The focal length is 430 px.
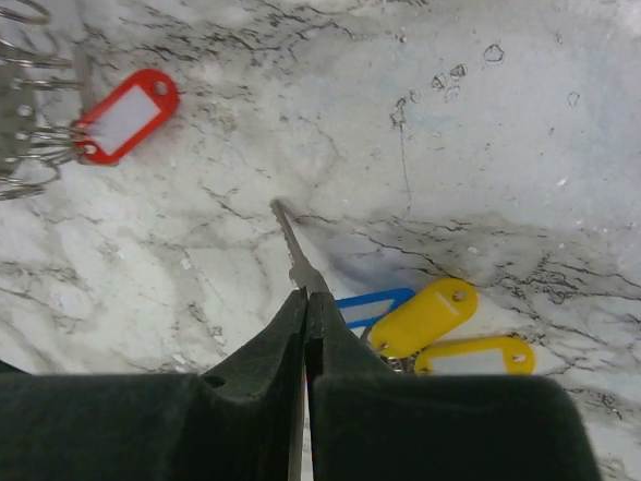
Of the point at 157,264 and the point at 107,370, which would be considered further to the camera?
the point at 107,370

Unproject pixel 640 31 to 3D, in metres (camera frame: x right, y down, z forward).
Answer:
(0.092, -0.060, 0.121)

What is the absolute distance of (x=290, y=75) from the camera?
164 millimetres

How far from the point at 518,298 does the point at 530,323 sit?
0.012 meters

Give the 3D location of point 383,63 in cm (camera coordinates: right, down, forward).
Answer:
(2.2, -6.2, 15.0)

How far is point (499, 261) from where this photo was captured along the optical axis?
0.529 ft

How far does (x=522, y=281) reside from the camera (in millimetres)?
161

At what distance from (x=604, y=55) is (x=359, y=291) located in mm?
122

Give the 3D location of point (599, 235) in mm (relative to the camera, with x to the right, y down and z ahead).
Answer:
(96, -2, 145)

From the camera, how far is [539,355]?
0.169m

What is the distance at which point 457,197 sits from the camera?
0.158 metres

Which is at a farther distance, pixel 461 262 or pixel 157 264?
pixel 157 264

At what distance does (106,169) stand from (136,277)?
61 mm

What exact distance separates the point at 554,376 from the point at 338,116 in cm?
13.6

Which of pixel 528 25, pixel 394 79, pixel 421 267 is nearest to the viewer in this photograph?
pixel 528 25

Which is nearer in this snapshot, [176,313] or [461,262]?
[461,262]

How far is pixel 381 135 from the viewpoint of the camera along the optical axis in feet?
0.524

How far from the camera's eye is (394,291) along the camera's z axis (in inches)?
7.09

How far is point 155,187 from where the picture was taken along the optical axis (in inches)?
8.26

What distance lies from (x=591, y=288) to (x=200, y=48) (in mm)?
176

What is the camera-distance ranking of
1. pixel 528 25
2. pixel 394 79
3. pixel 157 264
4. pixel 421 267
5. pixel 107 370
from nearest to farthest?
1. pixel 528 25
2. pixel 394 79
3. pixel 421 267
4. pixel 157 264
5. pixel 107 370

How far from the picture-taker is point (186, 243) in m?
0.216

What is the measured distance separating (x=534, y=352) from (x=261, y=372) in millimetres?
135
